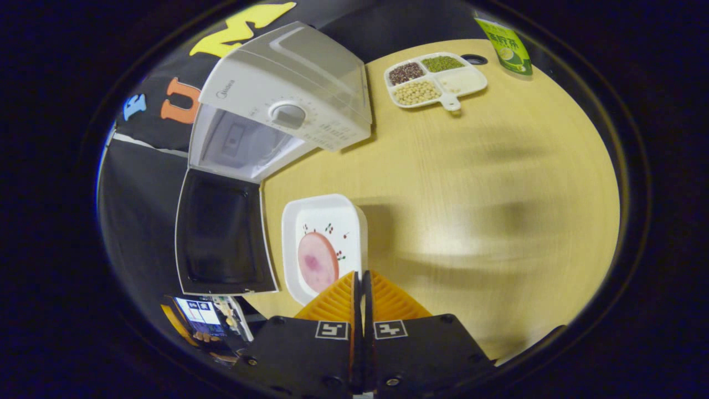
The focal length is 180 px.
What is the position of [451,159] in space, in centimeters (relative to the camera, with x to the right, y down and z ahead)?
(11.2, -5.8, 18.0)

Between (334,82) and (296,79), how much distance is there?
74mm

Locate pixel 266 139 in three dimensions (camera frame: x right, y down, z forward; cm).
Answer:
(-21.4, -17.3, 36.2)

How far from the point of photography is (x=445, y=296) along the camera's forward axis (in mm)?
157

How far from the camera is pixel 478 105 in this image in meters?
0.16

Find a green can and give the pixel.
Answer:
[506, 45]

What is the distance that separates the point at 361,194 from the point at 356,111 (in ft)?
0.45

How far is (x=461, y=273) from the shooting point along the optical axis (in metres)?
0.15

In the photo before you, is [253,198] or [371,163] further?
[253,198]

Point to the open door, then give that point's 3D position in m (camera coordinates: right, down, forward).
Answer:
(222, 232), at (-0.347, 0.085, 0.362)

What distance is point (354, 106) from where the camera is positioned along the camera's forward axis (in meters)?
0.22

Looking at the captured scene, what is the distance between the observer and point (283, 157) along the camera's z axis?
1.102 feet

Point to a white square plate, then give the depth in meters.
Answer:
(324, 222), 0.212 meters

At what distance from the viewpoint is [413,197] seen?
20.5 centimetres

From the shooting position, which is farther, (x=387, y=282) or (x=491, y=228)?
(x=491, y=228)

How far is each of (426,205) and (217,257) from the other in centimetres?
46.9

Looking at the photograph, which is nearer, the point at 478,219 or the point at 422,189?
the point at 478,219

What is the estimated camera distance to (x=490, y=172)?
15.0 cm

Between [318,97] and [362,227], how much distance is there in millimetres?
164

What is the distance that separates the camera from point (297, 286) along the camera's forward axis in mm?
223
